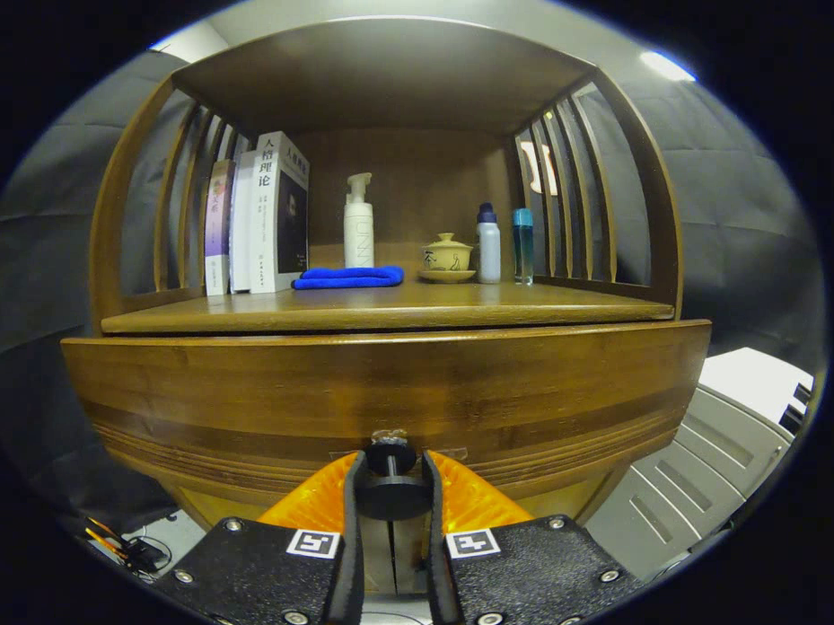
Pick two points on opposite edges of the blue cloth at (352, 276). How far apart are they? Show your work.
True span ≈ 13.7 cm
Edge pixels: (296, 279), (403, 274)
Span in the image = sqrt((403 - 296)^2 + (279 - 274)^2) = 107 px
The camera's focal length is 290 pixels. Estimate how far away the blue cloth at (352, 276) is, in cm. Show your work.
Distance from the camera = focal length * true span / span in the image = 290 * 13.7 / 107 = 37.1 cm
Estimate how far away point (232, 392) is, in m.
0.155
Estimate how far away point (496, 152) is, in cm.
44.0
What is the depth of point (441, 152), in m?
0.441
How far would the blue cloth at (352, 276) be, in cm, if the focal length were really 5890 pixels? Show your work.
Distance from the camera = focal length * true span / span in the image = 5890 * 13.7 / 107 = 754.1 cm
